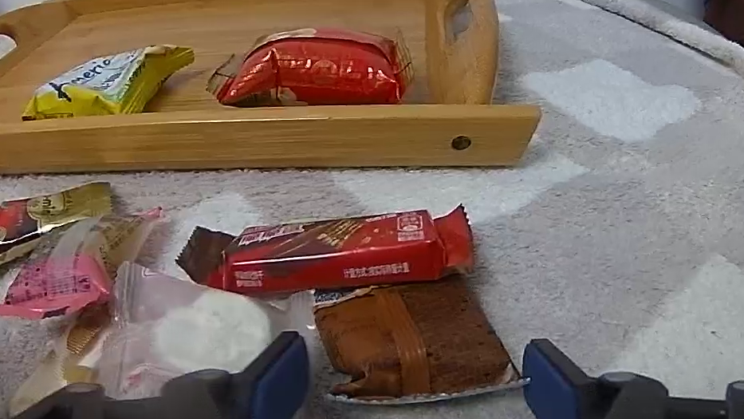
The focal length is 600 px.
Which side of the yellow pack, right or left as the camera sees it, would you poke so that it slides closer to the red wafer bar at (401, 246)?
Left
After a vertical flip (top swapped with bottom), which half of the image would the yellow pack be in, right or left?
Left
